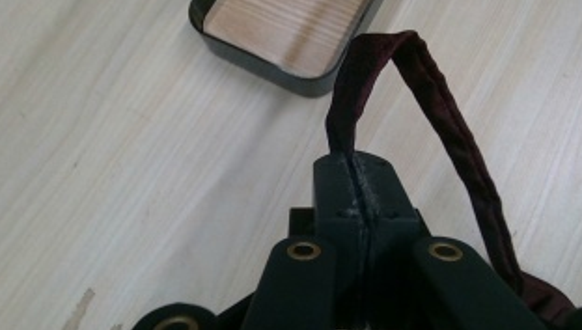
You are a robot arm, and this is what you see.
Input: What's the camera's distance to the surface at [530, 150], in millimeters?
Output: The depth is 237 mm.
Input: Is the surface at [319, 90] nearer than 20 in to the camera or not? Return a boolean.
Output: True
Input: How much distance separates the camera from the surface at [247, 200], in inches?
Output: Around 9.8 in.
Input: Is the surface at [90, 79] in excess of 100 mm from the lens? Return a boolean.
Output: True
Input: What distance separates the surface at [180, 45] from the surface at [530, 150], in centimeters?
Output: Roughly 23.4 cm.
